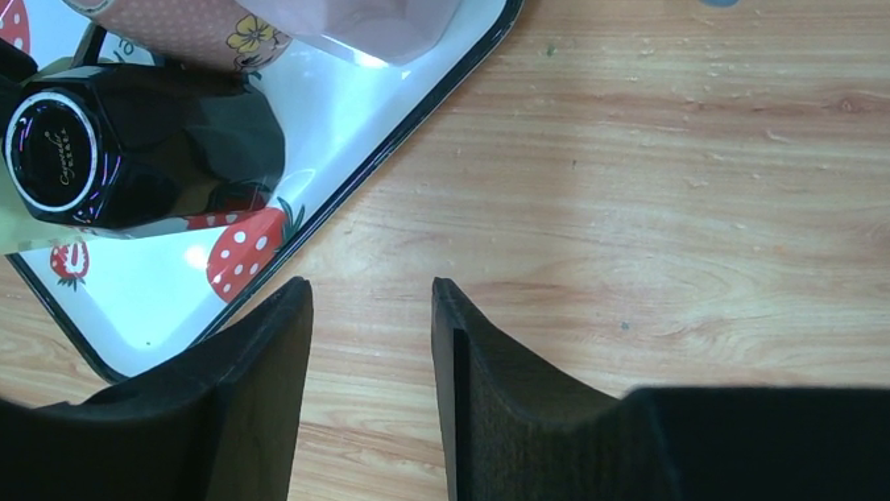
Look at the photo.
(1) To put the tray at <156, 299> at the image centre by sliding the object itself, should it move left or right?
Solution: right
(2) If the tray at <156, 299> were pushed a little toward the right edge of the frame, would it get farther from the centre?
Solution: no
